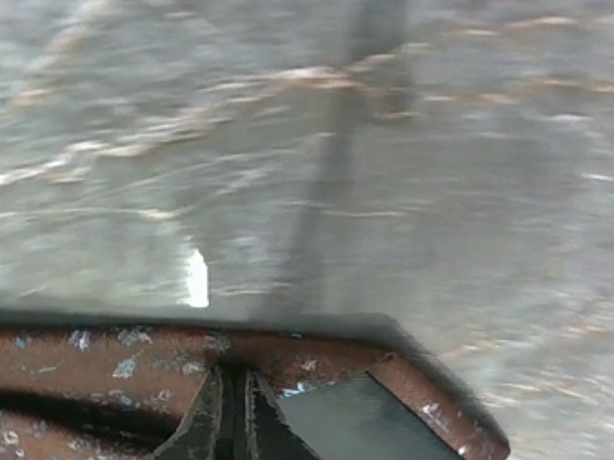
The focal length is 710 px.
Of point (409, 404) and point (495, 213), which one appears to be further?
point (409, 404)

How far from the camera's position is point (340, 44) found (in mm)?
95

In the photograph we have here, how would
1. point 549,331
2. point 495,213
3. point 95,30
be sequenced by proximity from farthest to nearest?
point 549,331 → point 495,213 → point 95,30

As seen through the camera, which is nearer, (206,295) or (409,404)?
(206,295)

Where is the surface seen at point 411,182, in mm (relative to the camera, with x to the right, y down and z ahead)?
(16, -7, 113)

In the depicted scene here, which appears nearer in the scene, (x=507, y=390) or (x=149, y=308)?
(x=149, y=308)

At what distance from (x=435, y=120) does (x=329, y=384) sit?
0.066 meters

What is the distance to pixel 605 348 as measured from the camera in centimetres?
14.5

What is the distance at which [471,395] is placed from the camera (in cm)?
15.7

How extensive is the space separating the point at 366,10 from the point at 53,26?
4.0cm

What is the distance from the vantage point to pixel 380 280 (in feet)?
0.422

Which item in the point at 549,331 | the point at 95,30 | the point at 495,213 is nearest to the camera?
the point at 95,30

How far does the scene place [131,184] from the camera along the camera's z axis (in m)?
0.111

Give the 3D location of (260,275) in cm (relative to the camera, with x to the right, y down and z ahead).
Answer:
(-0.8, 0.8, 12.7)

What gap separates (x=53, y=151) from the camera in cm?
10.6

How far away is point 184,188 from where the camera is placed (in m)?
0.112

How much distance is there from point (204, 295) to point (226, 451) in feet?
0.131

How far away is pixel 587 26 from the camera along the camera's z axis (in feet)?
0.311

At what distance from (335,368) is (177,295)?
3.7 cm

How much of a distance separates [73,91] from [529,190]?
0.070m

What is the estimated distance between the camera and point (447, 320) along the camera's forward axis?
0.137 metres

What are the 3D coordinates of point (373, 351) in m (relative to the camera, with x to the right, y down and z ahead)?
(0.013, 0.024, 0.142)

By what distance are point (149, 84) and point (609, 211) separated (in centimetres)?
7.5
